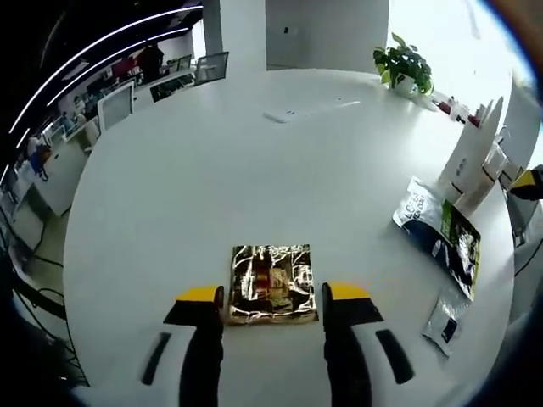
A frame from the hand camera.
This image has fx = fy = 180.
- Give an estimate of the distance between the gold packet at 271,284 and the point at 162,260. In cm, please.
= 10.1
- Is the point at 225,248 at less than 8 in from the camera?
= yes
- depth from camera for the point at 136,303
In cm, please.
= 10.3
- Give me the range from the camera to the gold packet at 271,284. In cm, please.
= 12.1
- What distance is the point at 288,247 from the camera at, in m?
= 0.142
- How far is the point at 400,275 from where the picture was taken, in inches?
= 4.7
